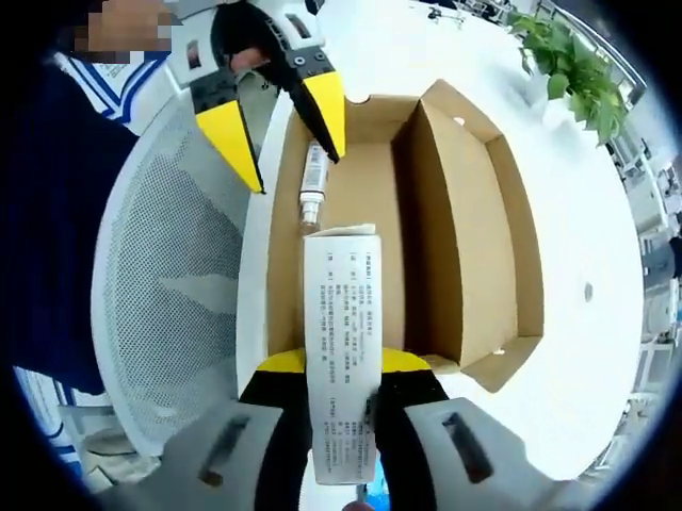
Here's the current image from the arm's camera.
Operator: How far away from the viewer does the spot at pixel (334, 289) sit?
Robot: 80 millimeters.
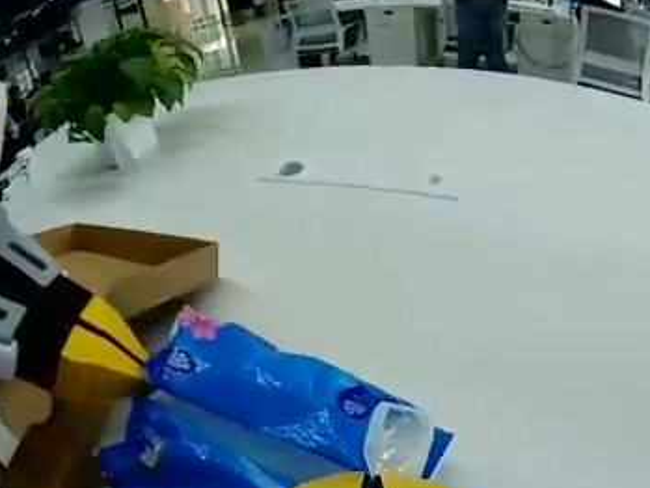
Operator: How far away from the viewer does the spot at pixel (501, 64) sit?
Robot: 2357 millimeters.
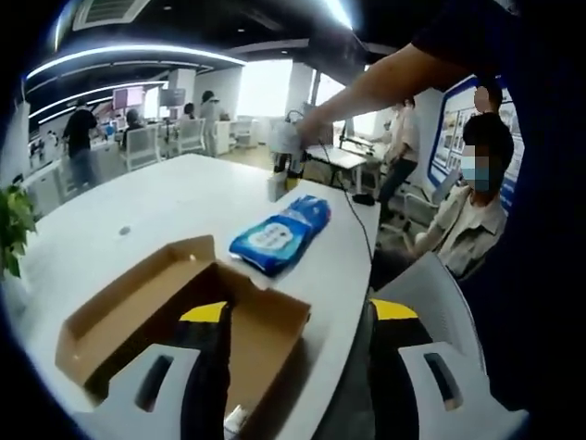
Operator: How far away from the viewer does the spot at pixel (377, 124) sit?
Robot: 3723 millimeters.
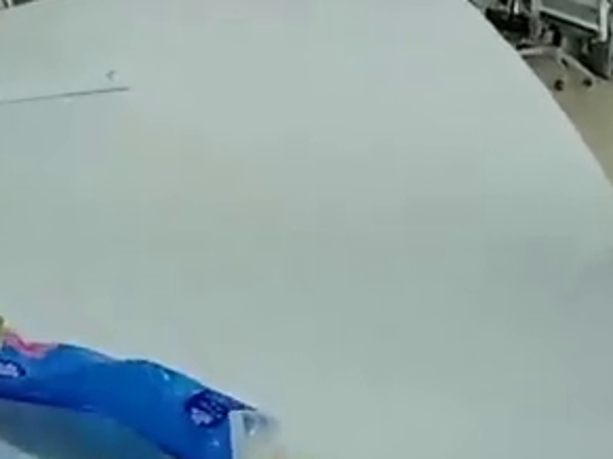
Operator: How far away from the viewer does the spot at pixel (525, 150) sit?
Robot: 337 millimeters.
